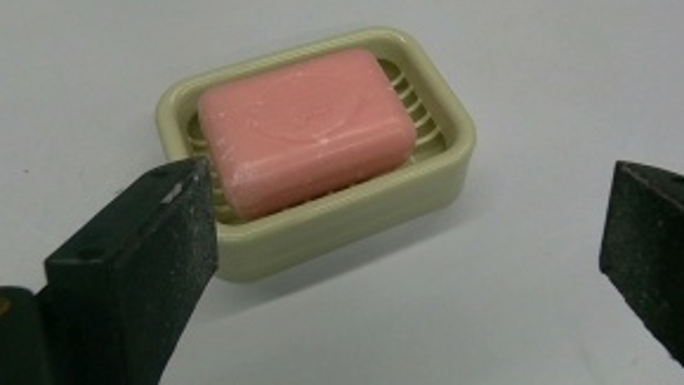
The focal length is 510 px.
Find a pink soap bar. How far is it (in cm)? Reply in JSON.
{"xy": [307, 128], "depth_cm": 19.4}
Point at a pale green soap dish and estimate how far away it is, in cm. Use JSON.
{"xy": [265, 244], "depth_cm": 18.8}
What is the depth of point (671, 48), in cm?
29.6
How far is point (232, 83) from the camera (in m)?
0.204
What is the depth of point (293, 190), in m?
0.190
